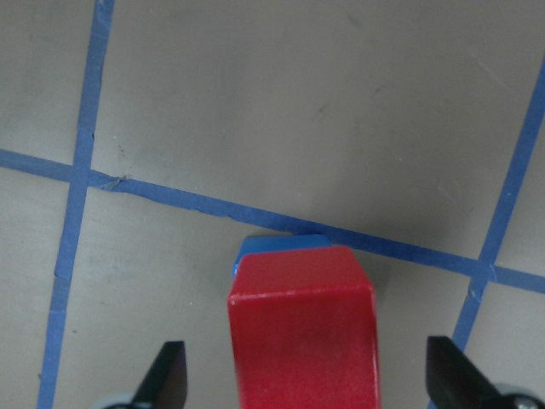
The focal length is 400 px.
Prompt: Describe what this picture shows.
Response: A red block sits in front of a blue object on a grey surface marked with blue tape lines, with dark gripper fingers at the bottom edge.

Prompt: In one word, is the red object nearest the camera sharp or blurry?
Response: Blurry

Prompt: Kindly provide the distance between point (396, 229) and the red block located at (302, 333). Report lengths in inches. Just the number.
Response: 4.5

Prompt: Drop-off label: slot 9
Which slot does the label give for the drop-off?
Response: Slot 9.

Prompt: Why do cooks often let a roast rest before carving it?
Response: Resting helps the meat keep more of its juices when it is cut.

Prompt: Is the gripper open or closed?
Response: It is open.

